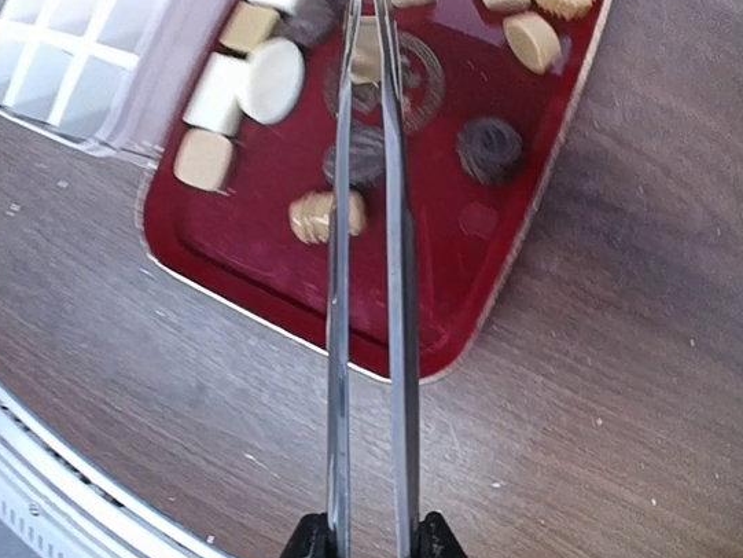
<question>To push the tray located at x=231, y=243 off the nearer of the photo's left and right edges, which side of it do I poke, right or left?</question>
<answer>Right</answer>
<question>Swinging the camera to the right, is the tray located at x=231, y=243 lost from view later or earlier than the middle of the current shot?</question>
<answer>Earlier</answer>
